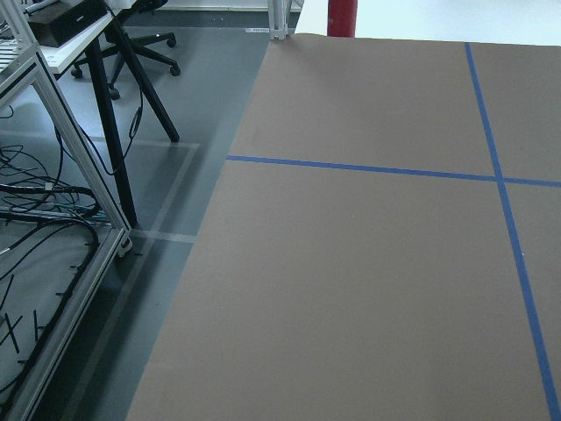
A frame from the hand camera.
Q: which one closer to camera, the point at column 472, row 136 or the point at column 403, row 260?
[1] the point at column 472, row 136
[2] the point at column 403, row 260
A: 2
